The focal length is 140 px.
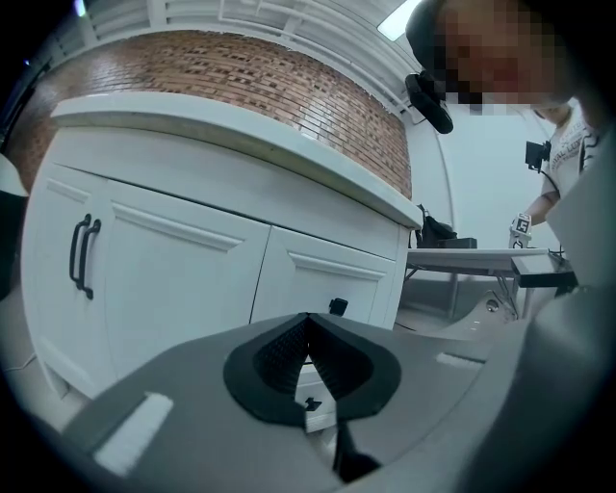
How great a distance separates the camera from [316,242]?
230mm

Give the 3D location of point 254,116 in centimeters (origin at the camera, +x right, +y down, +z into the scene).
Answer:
(-7.7, -18.4, 16.0)

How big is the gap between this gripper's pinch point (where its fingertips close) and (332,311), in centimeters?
14.0

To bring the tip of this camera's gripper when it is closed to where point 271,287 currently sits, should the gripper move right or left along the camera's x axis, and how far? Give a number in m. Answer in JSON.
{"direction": "left", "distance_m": 0.061}

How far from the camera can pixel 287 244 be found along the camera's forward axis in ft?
0.696

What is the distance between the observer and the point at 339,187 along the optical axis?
0.802 feet

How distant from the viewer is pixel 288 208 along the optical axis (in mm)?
217

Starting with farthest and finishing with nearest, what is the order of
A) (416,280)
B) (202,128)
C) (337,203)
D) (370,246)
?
(416,280), (370,246), (337,203), (202,128)

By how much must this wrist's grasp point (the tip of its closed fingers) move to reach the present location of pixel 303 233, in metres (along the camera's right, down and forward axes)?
(-0.016, -0.072, 0.119)

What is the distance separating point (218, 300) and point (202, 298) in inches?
0.84

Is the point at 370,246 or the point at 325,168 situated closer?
the point at 325,168

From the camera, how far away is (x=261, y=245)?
198mm

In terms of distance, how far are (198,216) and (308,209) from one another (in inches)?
6.34

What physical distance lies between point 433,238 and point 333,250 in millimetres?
719

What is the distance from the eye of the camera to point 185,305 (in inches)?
6.03

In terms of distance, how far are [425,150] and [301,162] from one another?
1716 millimetres

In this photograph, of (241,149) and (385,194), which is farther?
(385,194)

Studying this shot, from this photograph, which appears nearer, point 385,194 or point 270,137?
point 270,137

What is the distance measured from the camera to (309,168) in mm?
212

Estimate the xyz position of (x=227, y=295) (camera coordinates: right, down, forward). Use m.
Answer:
(-0.110, 0.069, 0.178)

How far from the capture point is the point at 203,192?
169 mm

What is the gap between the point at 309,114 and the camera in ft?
2.523

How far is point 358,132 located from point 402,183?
0.616 meters

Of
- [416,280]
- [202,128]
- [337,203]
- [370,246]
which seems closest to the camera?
[202,128]

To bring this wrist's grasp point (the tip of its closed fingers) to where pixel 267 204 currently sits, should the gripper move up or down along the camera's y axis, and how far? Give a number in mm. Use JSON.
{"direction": "up", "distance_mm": 113}

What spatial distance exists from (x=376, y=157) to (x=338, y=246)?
3.831 feet

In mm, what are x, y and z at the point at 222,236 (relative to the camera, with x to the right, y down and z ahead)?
(-114, -12, 178)
